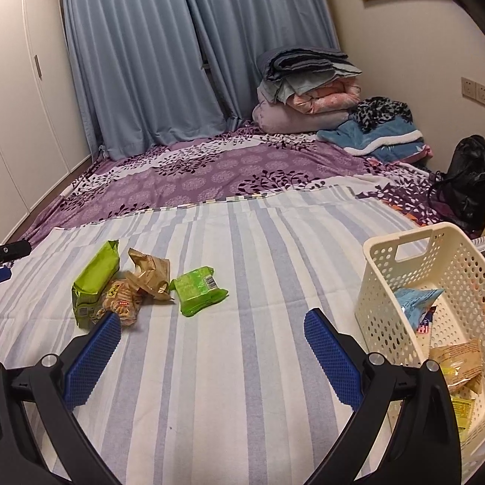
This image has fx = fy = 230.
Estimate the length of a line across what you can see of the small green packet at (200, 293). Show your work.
Real size ≈ 6.1 cm
Endpoints: (189, 271), (207, 307)
Apparent size = √((207 − 189)² + (307 − 271)²) = 40 px
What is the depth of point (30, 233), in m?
0.818
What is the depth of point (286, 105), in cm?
105.5
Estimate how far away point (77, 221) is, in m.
0.844
